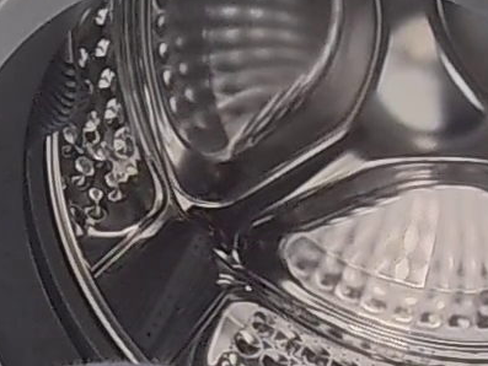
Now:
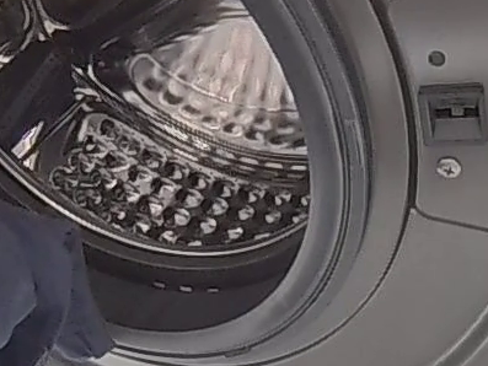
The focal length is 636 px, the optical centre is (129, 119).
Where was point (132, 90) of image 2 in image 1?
[288, 276]
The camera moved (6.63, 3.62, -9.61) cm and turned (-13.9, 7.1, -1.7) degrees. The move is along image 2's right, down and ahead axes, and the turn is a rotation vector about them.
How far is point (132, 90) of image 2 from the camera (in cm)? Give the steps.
Same point in image 1: (288, 276)
Lens distortion: too large to triangulate
Estimated depth ≈ 67.2 cm
